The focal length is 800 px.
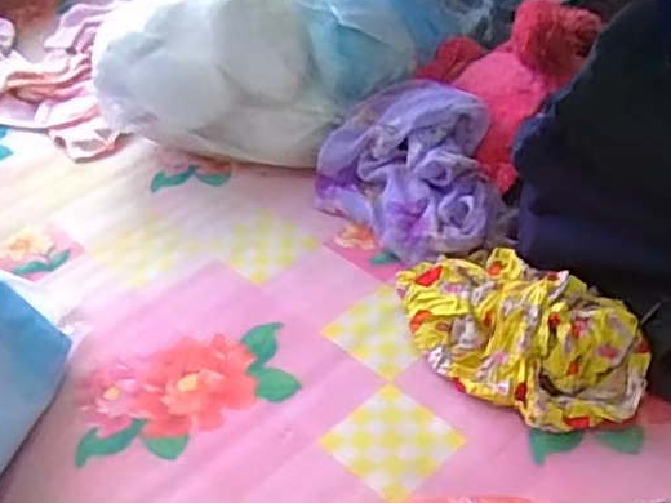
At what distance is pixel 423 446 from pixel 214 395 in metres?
0.24

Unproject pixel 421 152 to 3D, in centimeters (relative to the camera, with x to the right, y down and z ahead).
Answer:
(11.3, -12.8, 106.4)

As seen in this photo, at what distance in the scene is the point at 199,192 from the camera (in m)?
1.17

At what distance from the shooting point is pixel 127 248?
108.5 cm

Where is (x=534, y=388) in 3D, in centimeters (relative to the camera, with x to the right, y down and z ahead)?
(20.5, 14.2, 81.5)

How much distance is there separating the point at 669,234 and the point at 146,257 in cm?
64.7

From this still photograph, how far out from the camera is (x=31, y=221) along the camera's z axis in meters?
1.12

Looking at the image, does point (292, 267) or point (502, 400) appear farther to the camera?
point (292, 267)

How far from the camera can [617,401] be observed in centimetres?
79.4

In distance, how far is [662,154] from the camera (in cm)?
83.0

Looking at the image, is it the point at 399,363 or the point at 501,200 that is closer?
the point at 399,363

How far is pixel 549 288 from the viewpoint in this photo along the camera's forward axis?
2.797 ft

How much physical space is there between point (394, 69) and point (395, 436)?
540 mm

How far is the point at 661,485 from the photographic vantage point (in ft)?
2.48

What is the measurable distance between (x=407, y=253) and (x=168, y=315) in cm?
31.0

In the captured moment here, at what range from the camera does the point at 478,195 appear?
102.6cm

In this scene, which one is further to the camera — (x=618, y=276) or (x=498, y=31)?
(x=498, y=31)

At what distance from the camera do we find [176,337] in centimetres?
98.5

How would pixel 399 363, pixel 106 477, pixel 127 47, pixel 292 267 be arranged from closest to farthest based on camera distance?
pixel 106 477, pixel 399 363, pixel 292 267, pixel 127 47

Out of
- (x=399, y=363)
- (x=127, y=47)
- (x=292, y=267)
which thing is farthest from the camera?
(x=127, y=47)

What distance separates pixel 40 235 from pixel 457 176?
22.46 inches

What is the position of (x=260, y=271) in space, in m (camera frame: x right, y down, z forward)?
(-0.095, 0.026, 1.010)

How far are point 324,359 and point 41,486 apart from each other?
12.84 inches
